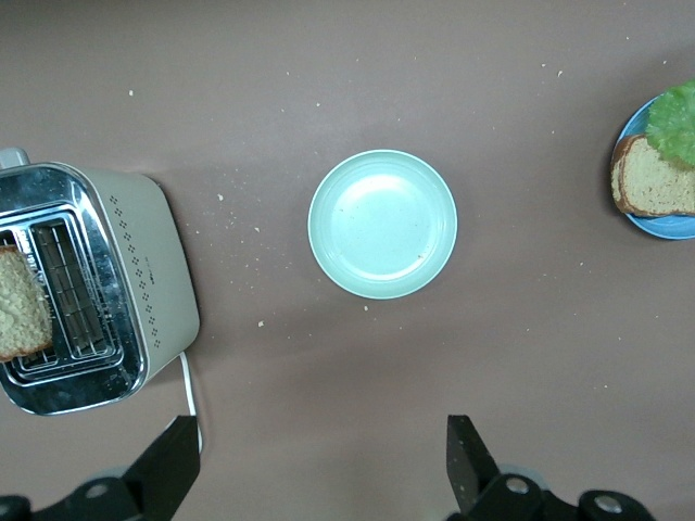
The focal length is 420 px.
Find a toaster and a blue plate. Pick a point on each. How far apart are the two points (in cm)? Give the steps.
Toaster: at (95, 232), depth ≈ 40.1 cm
Blue plate: at (382, 212), depth ≈ 57.3 cm
Offset across the image ≈ 29.2 cm
Depth offset = 57.3 - 40.1 = 17.2 cm
Distance = √(offset across the image² + depth offset²) = √(29.2² + 17.2²) = 33.9 cm
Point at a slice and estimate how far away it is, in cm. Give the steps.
Location: (25, 317)
Edge pixels: (26, 263), (26, 354)
Span in the image = 354 - 263 = 91 px
Real span ≈ 8.9 cm
Distance = focal length · real span / span in the image = 420 · 8.9 / 91 = 41.1 cm
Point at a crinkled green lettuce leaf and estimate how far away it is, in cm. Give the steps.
Location: (671, 111)
Edge pixels: (670, 88), (670, 159)
Span in the image = 159 - 88 = 71 px
Real span ≈ 9.0 cm
Distance = focal length · real span / span in the image = 420 · 9.0 / 71 = 53.2 cm
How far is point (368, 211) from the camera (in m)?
0.57
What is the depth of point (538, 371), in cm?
61.5
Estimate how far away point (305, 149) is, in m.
0.57
